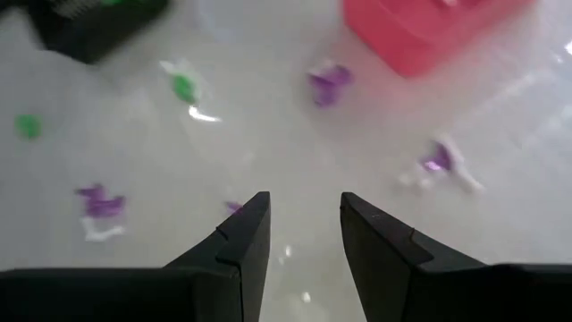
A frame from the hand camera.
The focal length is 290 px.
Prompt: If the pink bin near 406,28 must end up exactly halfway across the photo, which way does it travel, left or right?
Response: left

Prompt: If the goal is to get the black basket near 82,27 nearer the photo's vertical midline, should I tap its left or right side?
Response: left

